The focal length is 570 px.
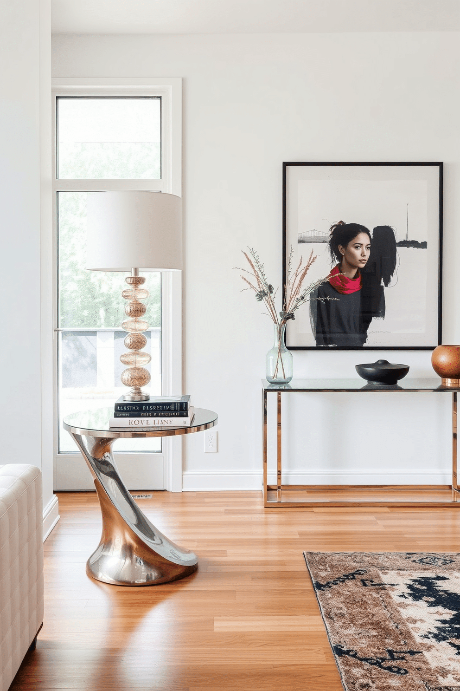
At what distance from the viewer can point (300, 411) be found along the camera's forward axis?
3.47 m

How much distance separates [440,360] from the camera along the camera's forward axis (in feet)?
10.4

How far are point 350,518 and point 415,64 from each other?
266 cm

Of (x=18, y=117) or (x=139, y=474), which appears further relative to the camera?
(x=139, y=474)

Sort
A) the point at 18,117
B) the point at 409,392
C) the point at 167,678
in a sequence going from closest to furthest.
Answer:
the point at 167,678 < the point at 18,117 < the point at 409,392

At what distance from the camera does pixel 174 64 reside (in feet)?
11.1

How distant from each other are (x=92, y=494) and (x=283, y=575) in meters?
1.55

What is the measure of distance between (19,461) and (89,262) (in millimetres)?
1033

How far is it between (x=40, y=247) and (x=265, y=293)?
4.07 ft

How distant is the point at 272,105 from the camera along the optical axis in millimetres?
3385

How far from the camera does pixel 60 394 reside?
3.51 metres

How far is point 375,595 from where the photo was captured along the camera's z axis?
6.94 ft

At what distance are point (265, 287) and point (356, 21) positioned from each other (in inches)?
62.7

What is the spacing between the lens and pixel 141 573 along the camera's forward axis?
7.29 feet

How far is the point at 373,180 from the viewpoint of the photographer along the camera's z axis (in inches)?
133

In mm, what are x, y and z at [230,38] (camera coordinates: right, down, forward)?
(4, -1814, 3350)

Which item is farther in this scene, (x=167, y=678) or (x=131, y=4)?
(x=131, y=4)

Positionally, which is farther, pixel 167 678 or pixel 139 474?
pixel 139 474

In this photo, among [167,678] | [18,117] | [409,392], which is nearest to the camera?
[167,678]

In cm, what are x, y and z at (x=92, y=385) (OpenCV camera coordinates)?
(-85, 25, 353)

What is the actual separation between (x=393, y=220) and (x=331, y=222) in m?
0.37

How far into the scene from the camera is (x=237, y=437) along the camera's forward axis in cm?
349

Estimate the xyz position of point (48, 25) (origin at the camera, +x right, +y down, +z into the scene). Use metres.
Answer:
(-0.91, -1.60, 2.84)
